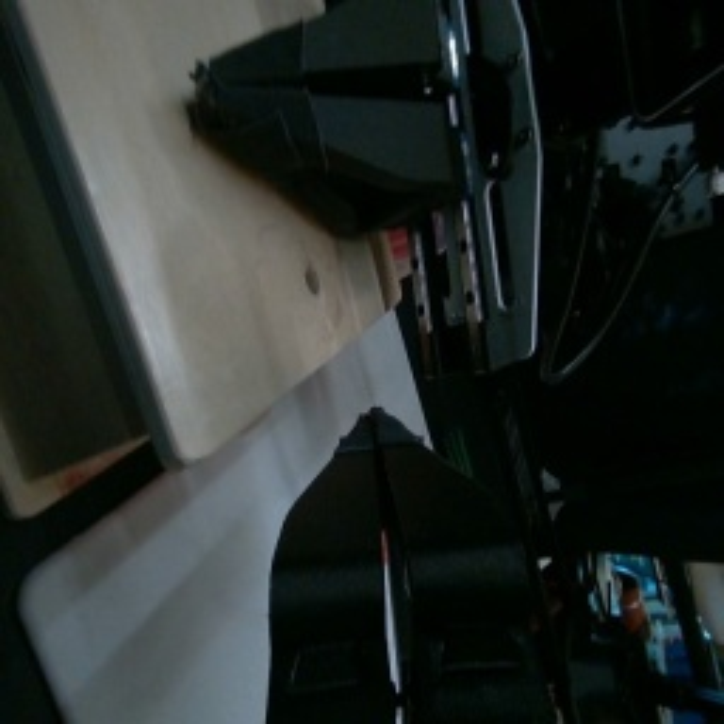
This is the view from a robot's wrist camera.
1. Which is further into the scene, the spot at (x=49, y=510) or the spot at (x=176, y=434)?
The spot at (x=49, y=510) is more distant.
2. Compare the depth of the spot at (x=352, y=216) and the spot at (x=168, y=165). Which is farther?
Farther: the spot at (x=352, y=216)
3. Tell me if the spot at (x=77, y=173) is farther away than the spot at (x=538, y=572). Reply YES or NO.
YES
